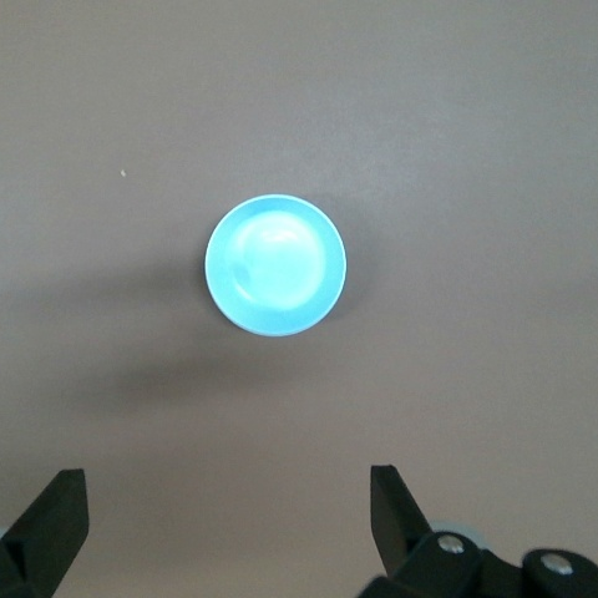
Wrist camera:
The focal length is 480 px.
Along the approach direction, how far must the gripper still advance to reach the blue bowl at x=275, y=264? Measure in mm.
297 mm

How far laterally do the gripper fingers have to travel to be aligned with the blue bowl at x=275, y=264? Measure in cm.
right 2.8 cm

